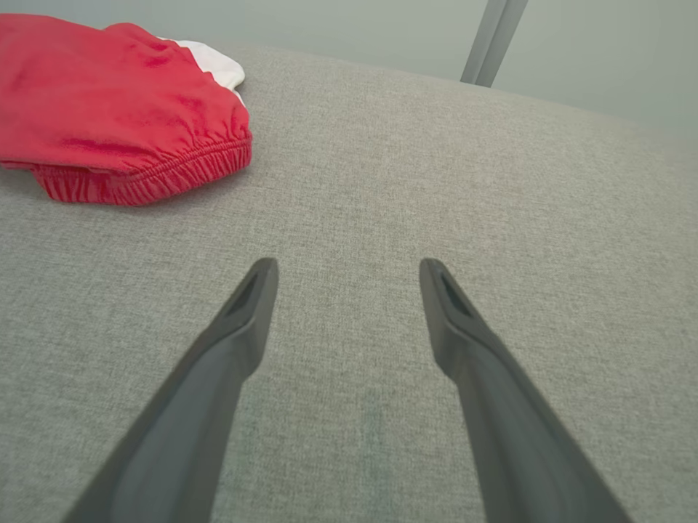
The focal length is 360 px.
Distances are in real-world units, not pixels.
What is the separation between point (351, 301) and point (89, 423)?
0.114m

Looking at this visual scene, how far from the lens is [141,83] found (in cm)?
19.1

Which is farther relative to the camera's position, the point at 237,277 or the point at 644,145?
the point at 644,145

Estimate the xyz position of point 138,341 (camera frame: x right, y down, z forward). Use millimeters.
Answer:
(-87, 33, 143)

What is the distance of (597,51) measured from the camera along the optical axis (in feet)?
2.111

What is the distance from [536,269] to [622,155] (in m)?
0.203

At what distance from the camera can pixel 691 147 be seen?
0.373m

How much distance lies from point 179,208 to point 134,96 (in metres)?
0.065

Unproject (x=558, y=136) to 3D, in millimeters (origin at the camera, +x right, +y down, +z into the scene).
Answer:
(188, -113, 317)

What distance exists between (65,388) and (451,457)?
150 mm

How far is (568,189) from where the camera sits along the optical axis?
25.2 centimetres

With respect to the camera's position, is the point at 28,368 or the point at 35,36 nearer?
the point at 28,368

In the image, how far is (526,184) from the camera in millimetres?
249

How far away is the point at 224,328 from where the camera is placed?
77mm

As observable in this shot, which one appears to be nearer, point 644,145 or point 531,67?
point 644,145

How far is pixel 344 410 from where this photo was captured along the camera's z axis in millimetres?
143

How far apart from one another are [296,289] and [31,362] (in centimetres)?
10.9

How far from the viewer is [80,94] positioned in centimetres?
17.2

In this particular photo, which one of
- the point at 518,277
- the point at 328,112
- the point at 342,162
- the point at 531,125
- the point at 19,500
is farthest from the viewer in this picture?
the point at 531,125

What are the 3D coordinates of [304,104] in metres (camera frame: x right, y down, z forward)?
(-0.036, -0.126, 0.280)

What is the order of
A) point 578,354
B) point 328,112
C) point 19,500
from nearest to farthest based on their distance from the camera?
point 19,500, point 578,354, point 328,112

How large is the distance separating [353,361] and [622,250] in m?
0.186

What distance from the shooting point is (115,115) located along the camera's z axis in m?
0.174
